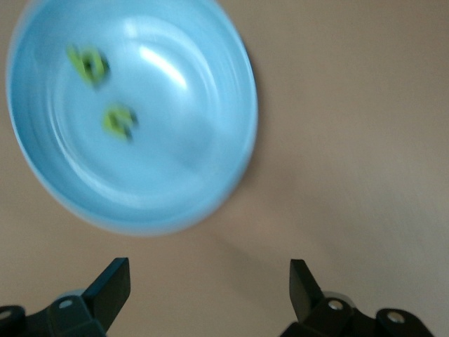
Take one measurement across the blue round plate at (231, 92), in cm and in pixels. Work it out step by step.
Physical span ≈ 19.4 cm
Edge pixels: (10, 117), (257, 117)
Apparent span = 257 - 10 = 247 px
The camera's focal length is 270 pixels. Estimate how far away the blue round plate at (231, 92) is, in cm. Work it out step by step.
Distance = focal length · physical span / apparent span = 270 · 19.4 / 247 = 21.2 cm
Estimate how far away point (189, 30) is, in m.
0.199
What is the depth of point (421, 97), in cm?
20.3
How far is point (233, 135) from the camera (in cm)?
21.0
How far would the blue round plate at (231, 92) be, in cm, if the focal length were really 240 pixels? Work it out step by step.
Distance = focal length · physical span / apparent span = 240 · 19.4 / 247 = 18.9 cm
